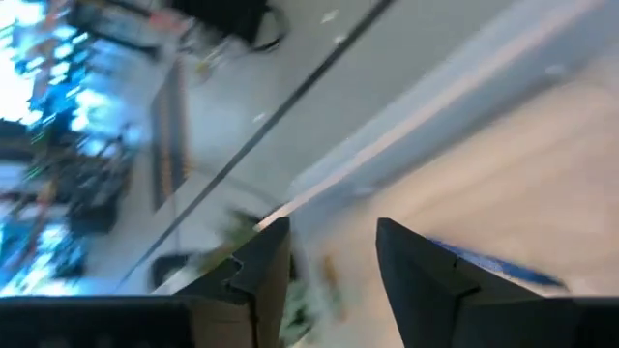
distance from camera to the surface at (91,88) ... 3.65 m
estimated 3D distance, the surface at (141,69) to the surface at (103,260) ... 2.79 m
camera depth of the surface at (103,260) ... 4.53 m
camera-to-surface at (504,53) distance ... 0.15 m
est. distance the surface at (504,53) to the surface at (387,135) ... 0.07 m
